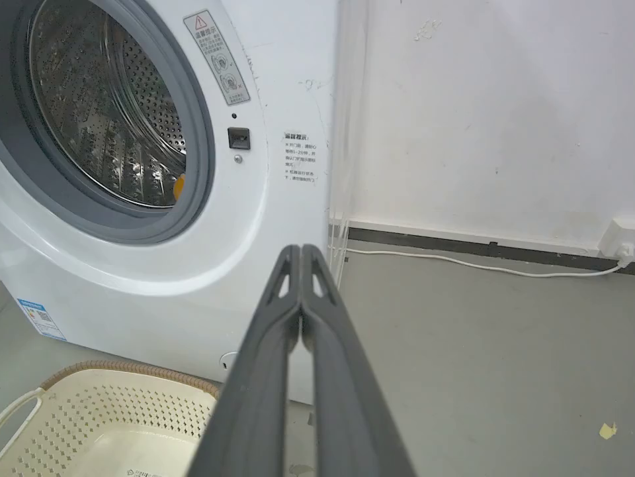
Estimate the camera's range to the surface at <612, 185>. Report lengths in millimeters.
808 millimeters

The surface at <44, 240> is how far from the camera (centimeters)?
50 centimeters

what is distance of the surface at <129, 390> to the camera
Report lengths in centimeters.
47 centimeters

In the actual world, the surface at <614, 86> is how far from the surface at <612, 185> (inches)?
9 inches

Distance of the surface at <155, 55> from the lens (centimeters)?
32 centimeters

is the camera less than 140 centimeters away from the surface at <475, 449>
Yes

